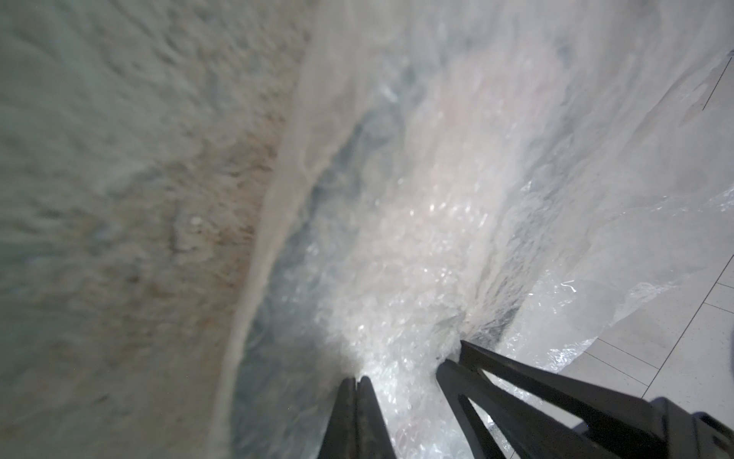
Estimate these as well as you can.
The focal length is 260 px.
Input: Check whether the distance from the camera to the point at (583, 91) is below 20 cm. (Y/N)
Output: Y
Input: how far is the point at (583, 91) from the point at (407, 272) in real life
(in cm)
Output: 10.3 cm
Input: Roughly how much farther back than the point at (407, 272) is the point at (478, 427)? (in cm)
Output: 4.5 cm
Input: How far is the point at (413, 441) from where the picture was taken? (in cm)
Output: 15.3 cm
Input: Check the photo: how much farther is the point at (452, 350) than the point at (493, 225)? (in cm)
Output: 3.4 cm
